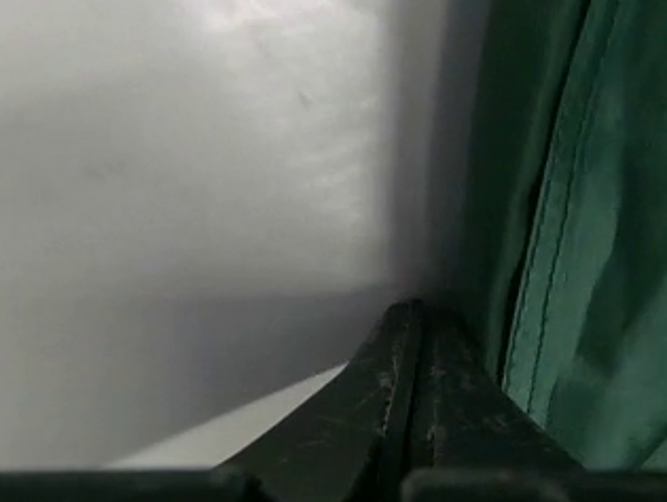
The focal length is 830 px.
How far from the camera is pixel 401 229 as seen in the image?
14.0cm

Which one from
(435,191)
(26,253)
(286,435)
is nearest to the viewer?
(286,435)

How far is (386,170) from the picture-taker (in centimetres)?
13.2

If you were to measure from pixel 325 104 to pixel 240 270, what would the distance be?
2.9cm

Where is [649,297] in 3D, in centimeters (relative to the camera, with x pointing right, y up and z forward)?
(6.2, -0.9, 15.6)

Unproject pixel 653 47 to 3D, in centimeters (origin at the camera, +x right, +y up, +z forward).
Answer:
(5.2, 3.3, 12.8)

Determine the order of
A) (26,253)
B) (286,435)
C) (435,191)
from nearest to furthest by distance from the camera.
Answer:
(286,435) < (26,253) < (435,191)

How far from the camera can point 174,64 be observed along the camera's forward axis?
110 millimetres

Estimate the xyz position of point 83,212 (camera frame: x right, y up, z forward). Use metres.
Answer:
(-0.033, 0.005, 0.117)

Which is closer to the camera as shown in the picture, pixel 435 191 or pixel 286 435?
pixel 286 435

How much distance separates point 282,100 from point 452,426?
5.4cm

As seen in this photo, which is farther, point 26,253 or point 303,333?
point 303,333

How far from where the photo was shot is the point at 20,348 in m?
0.124

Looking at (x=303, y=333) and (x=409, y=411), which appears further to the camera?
(x=303, y=333)

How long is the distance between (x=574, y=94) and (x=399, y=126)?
2.8cm

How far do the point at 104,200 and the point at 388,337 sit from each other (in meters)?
0.045

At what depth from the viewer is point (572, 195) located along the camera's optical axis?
136 mm

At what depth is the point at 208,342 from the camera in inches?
5.39

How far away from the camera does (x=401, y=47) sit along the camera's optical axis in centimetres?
12.2

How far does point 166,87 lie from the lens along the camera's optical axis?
0.366 ft

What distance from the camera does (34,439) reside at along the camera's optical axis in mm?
134

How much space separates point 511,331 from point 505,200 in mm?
28

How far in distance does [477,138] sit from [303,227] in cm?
3.1
